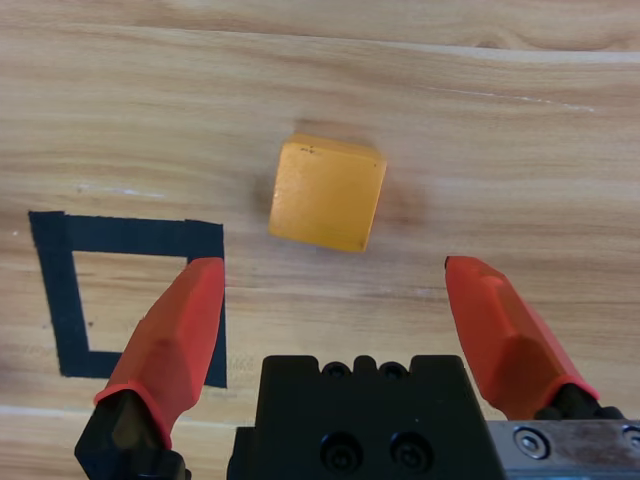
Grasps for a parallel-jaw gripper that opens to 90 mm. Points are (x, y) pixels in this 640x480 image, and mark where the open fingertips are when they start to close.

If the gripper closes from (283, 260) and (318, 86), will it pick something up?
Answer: Yes

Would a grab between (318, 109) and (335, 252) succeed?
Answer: Yes

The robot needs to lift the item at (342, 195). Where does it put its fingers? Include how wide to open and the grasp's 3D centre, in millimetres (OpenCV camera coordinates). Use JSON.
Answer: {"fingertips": [[258, 172], [393, 198]], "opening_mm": 63, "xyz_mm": [3, -29, 179]}

